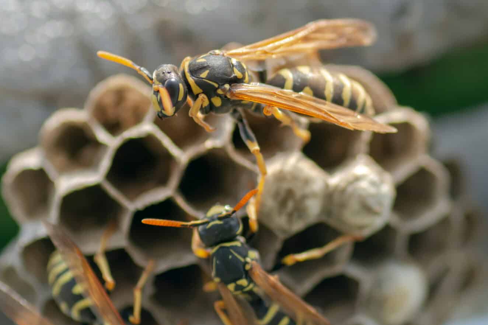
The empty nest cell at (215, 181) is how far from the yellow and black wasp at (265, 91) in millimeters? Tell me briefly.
10 millimeters
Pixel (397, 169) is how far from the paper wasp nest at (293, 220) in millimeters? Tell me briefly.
10 millimeters
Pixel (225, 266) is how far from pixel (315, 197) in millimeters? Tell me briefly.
8 millimeters
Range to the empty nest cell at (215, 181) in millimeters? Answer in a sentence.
The depth is 67 millimeters.
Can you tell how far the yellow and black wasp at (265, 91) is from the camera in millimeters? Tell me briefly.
Maybe 60 millimeters.
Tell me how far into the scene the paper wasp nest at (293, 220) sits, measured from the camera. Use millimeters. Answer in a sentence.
That's 63 millimeters.
